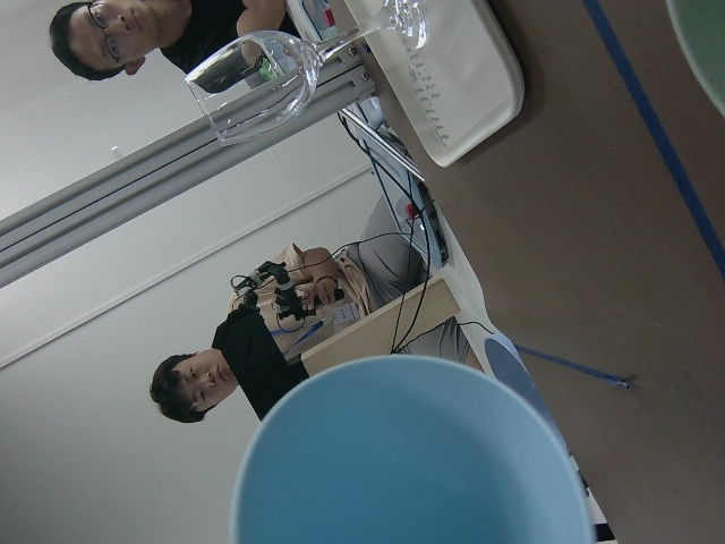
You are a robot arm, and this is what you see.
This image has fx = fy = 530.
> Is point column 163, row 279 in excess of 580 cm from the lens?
No
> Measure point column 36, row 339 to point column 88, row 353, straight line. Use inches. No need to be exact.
9
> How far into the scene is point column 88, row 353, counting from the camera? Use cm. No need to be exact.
239
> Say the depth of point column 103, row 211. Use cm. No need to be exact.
59
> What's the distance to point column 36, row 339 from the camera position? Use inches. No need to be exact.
93
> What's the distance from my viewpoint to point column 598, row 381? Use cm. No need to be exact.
50
